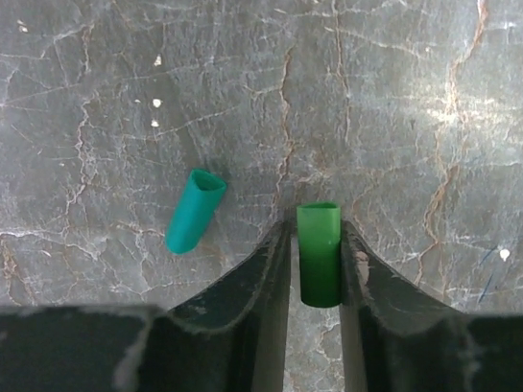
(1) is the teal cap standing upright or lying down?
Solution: It's lying on its side.
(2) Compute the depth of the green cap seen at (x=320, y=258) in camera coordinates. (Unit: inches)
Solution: The camera is 4.8 inches from the green cap seen at (x=320, y=258).
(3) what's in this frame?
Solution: A dark gripper is over a cracked grey surface with two small hollow caps, one green between the fingers and one teal off to the left.
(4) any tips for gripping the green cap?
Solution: Close the fingers gently on its long sides, since it looks hollow and could get squashed.
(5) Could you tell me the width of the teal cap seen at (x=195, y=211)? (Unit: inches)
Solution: My estimate is 0.5 inches.
